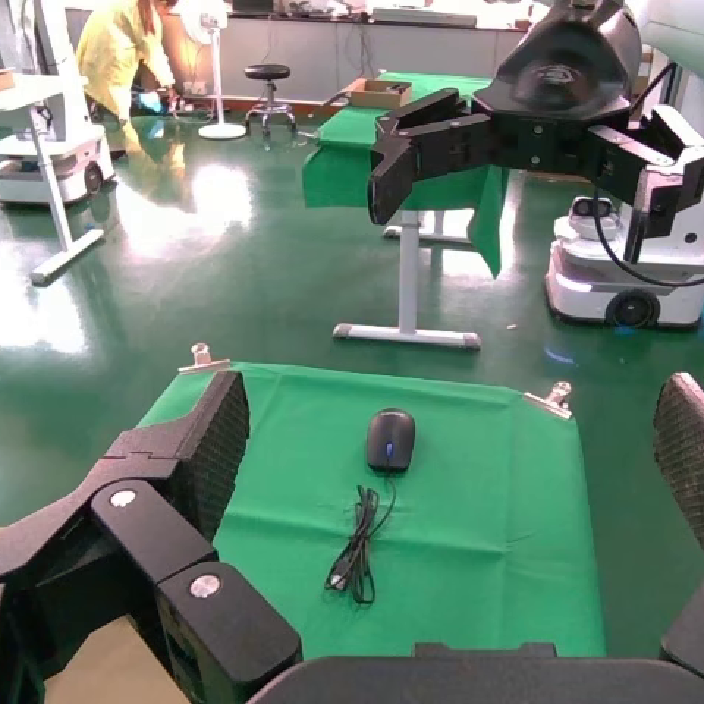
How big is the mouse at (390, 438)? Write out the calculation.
Physical span ~ 8.4 cm
Endpoints: (390, 408), (390, 473)
Span in the image = 473 - 408 = 65 px
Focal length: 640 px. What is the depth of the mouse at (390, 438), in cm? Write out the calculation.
Depth = focal length * physical span / span in the image = 640 * 8.4 / 65 = 82.7 cm
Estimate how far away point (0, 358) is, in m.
2.172
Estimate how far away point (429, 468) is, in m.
0.791
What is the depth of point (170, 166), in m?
3.870
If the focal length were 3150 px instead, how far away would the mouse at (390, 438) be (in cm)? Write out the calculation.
Depth = focal length * physical span / span in the image = 3150 * 8.4 / 65 = 407.1 cm
